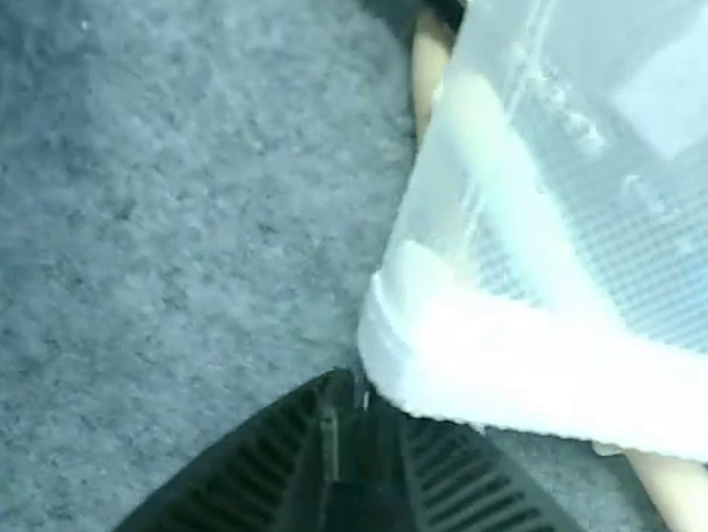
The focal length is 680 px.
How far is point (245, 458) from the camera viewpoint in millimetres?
102

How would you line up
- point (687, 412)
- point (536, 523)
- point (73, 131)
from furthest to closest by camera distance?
point (73, 131)
point (687, 412)
point (536, 523)

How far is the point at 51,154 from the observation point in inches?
5.60

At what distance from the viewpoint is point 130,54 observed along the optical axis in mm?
134

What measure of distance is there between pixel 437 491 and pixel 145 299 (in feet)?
0.263

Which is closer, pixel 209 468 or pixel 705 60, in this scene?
pixel 209 468

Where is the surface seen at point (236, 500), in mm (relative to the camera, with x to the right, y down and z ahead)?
(-16, 32, 94)

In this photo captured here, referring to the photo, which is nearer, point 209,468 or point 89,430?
point 209,468

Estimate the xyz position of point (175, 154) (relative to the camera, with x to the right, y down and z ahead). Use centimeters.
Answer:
(-3.5, -2.2, 13.8)

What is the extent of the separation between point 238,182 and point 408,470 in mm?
68

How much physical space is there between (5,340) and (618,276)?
0.428 feet

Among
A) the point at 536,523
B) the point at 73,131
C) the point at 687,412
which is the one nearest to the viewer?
the point at 536,523

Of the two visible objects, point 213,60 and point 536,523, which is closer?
point 536,523

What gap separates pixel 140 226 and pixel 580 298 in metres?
0.090

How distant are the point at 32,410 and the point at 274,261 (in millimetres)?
67

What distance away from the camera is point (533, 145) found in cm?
12.6

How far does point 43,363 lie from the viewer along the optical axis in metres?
0.155

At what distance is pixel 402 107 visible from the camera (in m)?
0.130

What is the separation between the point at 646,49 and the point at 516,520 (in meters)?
0.085

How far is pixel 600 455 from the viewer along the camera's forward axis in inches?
5.64

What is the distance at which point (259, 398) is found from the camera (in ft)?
0.494

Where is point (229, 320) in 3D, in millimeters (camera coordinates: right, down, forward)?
(-26, 12, 146)

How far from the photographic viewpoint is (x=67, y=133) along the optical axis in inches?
5.53
